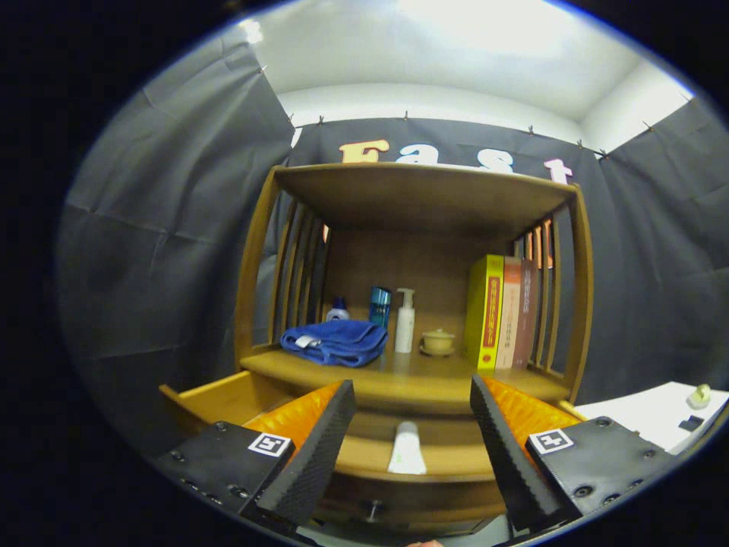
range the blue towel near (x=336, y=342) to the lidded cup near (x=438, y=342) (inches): 10
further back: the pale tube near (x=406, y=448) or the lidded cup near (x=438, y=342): lidded cup
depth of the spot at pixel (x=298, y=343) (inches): 17
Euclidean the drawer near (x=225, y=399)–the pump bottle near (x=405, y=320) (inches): 18
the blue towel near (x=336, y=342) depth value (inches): 17
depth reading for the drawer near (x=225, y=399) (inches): 11
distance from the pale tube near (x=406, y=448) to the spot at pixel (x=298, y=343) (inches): 11
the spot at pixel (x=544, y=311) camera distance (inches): 15
